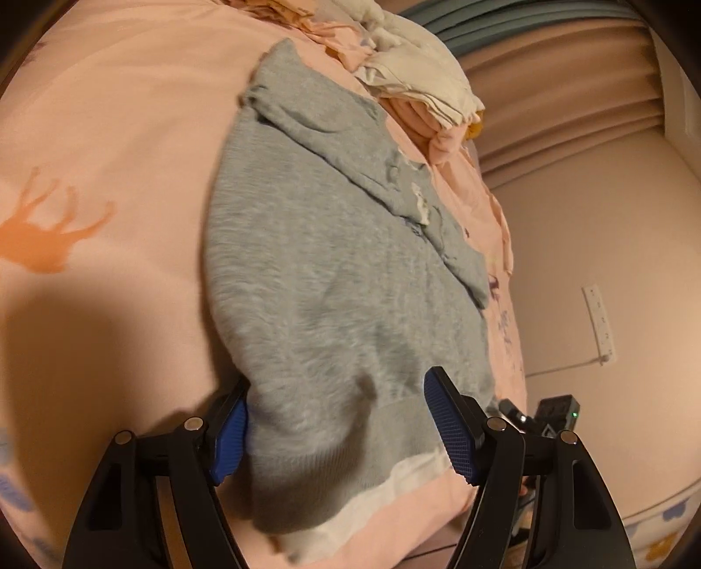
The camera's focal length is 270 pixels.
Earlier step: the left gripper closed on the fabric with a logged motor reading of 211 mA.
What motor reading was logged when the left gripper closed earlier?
It was 211 mA.
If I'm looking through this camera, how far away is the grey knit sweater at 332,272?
approximately 158 mm
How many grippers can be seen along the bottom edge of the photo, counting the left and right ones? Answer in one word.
Two
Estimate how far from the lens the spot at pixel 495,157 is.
approximately 1358 mm
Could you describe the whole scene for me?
A grey garment is laid out on peach-coloured bedding printed with animal shapes, with black gripper jaws with blue pads at the bottom, the left one at the garment's edge. Rumpled cream and peach fabric is piled beyond it. A pale wall with a white power strip and some brownish-pink and teal curtains are in the background.
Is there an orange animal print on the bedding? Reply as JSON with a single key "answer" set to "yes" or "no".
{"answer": "yes"}
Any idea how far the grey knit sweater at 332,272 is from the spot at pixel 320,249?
approximately 15 mm
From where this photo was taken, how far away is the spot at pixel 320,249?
approximately 157 mm
